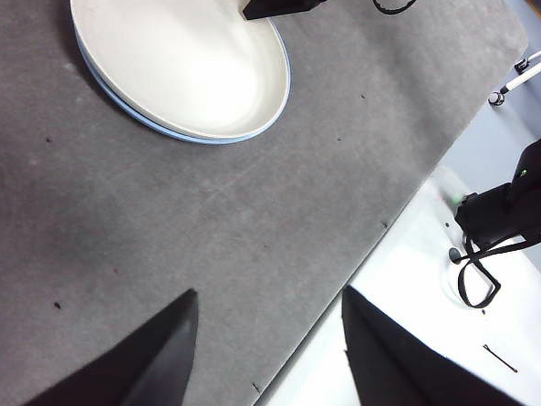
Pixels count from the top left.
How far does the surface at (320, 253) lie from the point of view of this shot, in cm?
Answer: 39.9 cm
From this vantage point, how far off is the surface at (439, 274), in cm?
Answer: 46.8 cm
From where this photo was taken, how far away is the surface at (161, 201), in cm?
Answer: 33.9 cm
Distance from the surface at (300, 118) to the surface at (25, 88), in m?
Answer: 0.254 m
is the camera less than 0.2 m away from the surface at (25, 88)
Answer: No
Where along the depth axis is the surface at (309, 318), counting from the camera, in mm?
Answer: 370 mm
